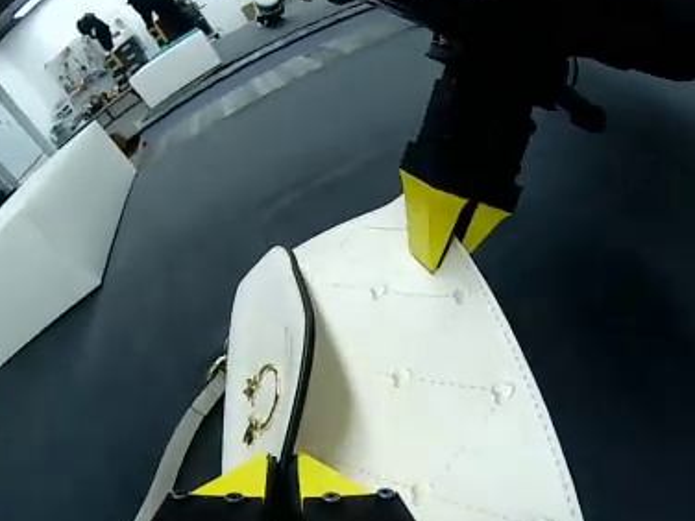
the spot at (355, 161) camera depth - 39 centimeters
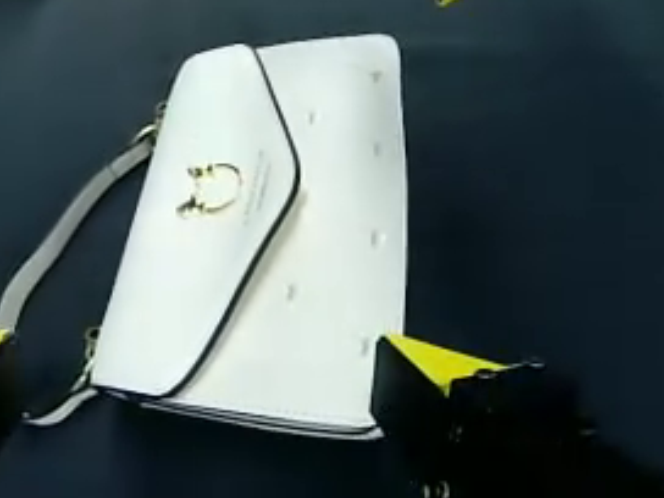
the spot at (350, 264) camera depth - 22 centimeters
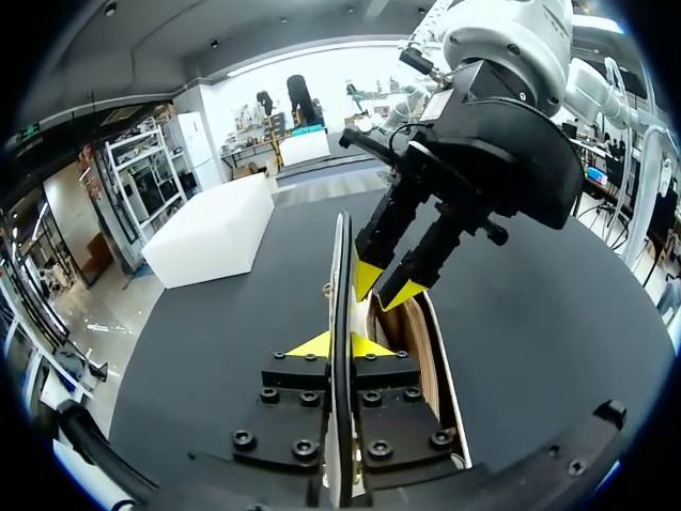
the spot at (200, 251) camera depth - 47 centimeters
